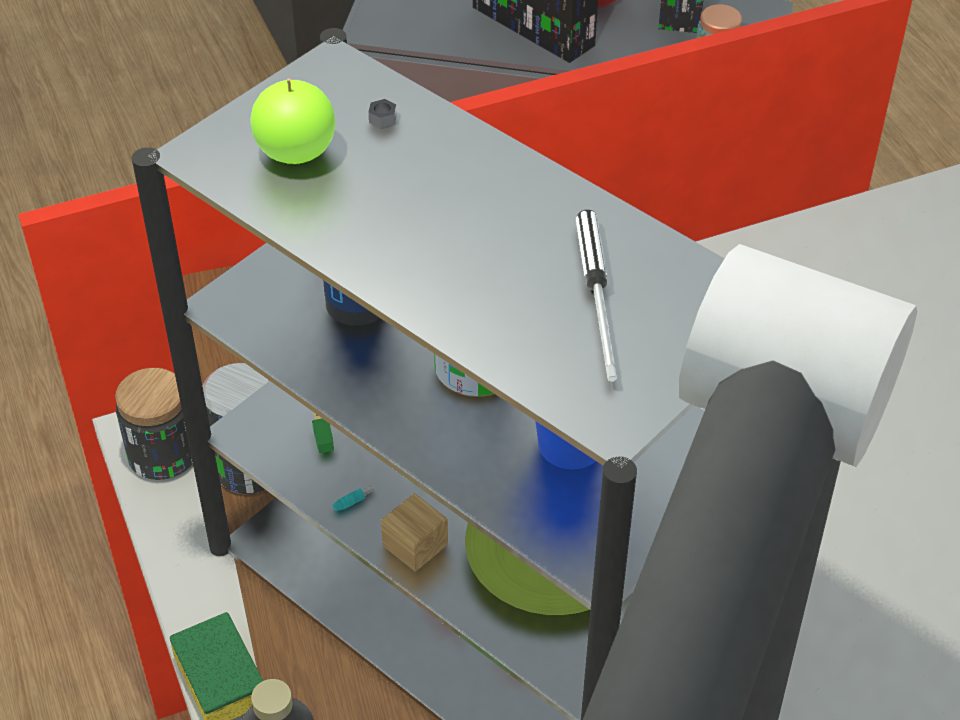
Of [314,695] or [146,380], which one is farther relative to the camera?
[146,380]

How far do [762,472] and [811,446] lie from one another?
0.034 metres

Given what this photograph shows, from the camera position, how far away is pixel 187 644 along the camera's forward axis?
4.753 feet

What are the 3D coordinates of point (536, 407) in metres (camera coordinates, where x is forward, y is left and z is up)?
(1.045, -0.035, -0.030)

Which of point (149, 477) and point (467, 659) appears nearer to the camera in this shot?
point (467, 659)

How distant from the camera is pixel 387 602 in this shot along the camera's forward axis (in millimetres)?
1508

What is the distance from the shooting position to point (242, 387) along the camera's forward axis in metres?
1.528

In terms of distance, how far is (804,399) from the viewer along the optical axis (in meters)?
0.844

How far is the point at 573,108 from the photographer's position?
1.878 m

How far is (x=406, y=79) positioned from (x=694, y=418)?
33.5cm

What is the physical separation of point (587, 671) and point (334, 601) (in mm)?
396

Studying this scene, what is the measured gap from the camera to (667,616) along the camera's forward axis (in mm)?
789

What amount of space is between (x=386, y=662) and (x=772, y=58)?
0.889m

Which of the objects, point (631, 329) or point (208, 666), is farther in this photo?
point (208, 666)

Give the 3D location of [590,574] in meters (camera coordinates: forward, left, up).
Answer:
(1.149, -0.076, -0.147)

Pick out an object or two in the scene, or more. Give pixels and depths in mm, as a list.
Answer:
- nut (382, 113): 1238 mm
- jar (153, 424): 1549 mm

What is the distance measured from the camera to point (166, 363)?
191.0cm

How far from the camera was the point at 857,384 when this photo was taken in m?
0.839
